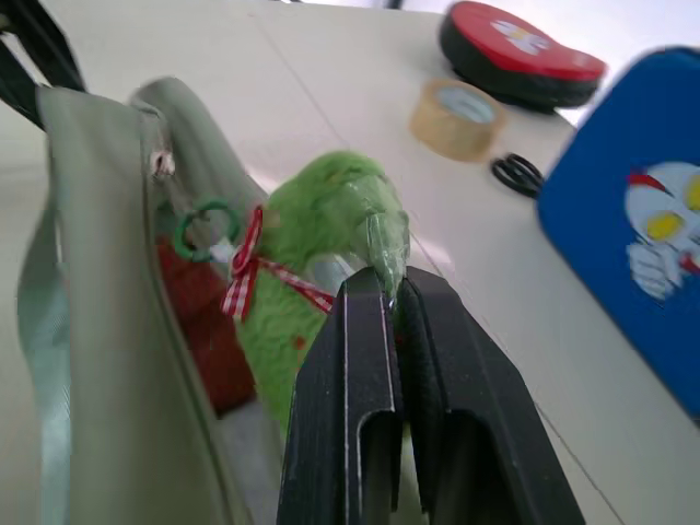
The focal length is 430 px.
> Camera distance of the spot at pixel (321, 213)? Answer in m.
About 0.110 m
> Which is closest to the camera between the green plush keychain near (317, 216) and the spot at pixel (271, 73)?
The green plush keychain near (317, 216)
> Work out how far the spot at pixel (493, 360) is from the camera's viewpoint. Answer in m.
About 0.065 m
